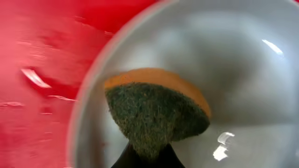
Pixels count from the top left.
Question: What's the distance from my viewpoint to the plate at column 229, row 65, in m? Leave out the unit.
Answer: 0.10

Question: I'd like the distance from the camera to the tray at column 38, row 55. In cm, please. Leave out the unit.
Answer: 8

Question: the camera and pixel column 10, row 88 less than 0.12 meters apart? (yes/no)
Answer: Yes.

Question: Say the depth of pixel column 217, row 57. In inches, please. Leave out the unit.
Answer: 4

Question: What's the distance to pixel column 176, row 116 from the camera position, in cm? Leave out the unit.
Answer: 7

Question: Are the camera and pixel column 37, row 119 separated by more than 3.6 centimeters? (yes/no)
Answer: Yes.

